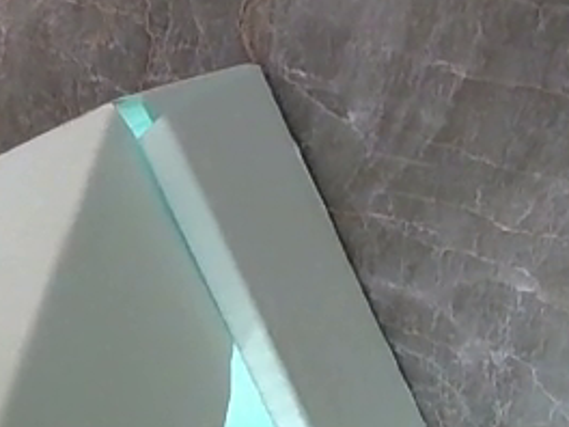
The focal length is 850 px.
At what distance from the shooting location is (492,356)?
0.173 meters

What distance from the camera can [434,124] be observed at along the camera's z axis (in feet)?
0.522

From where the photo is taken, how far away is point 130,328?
0.406ft

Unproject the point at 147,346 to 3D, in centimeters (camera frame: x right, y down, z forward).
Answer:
(-2.0, 1.9, 12.6)

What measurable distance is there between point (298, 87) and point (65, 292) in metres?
0.071

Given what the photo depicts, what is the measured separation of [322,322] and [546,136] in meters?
0.053

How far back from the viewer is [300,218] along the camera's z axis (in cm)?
16.5

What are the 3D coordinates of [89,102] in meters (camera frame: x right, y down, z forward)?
(-0.045, -0.026, 0.193)

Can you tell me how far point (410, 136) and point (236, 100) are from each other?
35mm

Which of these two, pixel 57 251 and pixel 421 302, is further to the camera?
pixel 421 302

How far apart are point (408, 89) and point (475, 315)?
48mm

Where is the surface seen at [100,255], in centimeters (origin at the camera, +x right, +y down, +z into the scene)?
(-2.6, 0.6, 12.3)

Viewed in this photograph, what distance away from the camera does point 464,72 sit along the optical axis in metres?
0.153

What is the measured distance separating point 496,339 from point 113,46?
0.335ft

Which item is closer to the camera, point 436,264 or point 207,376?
point 207,376

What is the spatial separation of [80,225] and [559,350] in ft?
0.316

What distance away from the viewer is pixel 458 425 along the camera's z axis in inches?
7.17

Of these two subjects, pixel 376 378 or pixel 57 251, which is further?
pixel 376 378

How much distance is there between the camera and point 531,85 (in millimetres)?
148

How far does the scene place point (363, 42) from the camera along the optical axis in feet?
0.522

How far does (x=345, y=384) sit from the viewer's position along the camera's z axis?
16.1 cm
